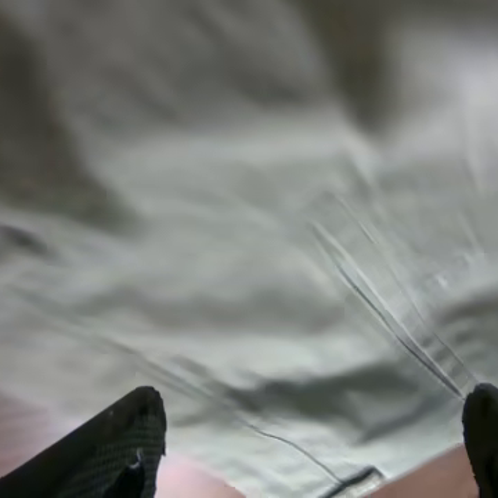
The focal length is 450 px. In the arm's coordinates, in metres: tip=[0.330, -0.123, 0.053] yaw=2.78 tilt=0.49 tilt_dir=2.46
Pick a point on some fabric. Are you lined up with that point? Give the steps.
Fabric: pixel (284, 208)
Going straight down, the gripper lands at: (221, 249)
Error right in the image ≈ 0.022 m
Error up in the image ≈ 0.010 m
Image right, in the arm's axes = (cos(yaw), sin(yaw)) = (cos(2.78), sin(2.78)) = (-0.935, 0.354)
Image up, in the arm's axes = (-sin(yaw), cos(yaw)) = (-0.354, -0.935)
Move = error right × image right + error up × image up = 0.022 × (-0.935, 0.354) + 0.010 × (-0.354, -0.935) = (-0.024, -0.002) m
Target = tip + move = (0.330, -0.123) + (-0.024, -0.002) = (0.306, -0.125) m
Distance to move = √((-0.024)² + (-0.002)²) = 0.024 m
Lined up (within 0.02 m)? 0.024 ≥ 0.02, so no
